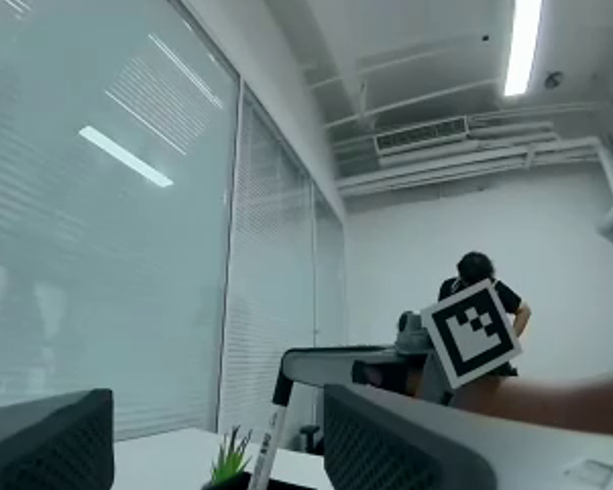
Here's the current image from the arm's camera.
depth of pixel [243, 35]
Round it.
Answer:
61in
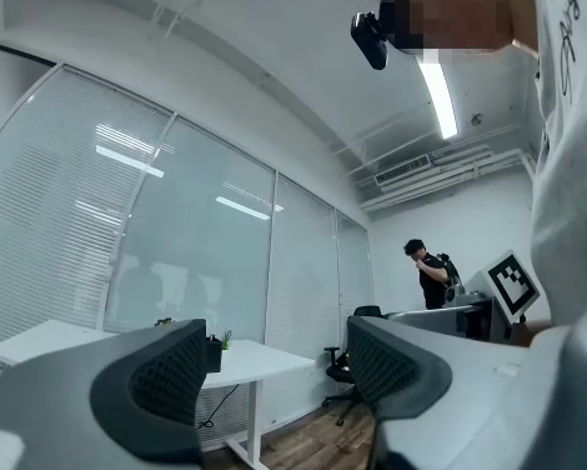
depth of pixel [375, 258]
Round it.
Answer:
126in
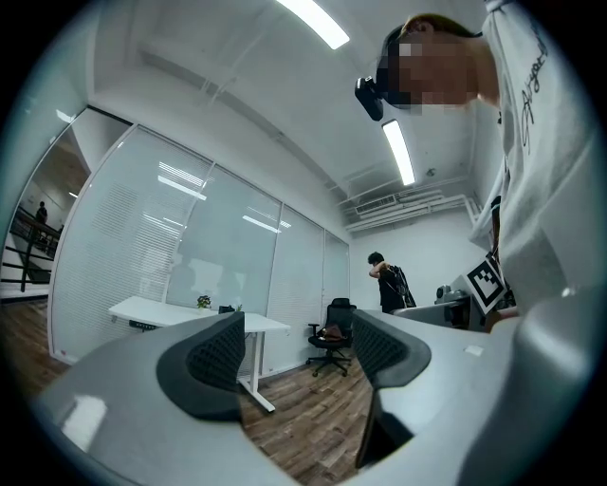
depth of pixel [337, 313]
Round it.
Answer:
88in
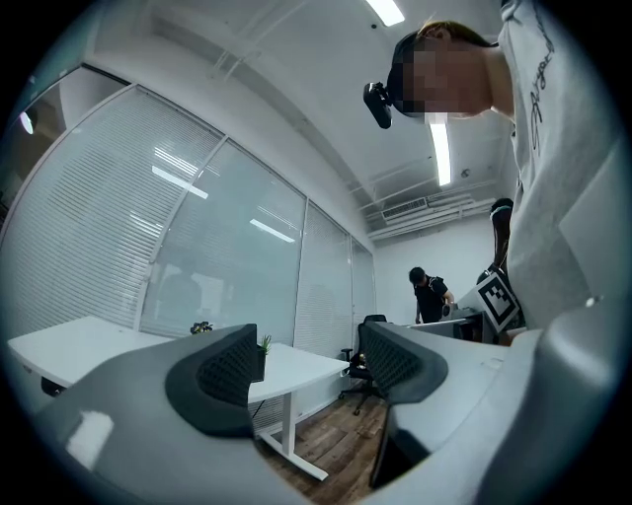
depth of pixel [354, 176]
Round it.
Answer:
107in
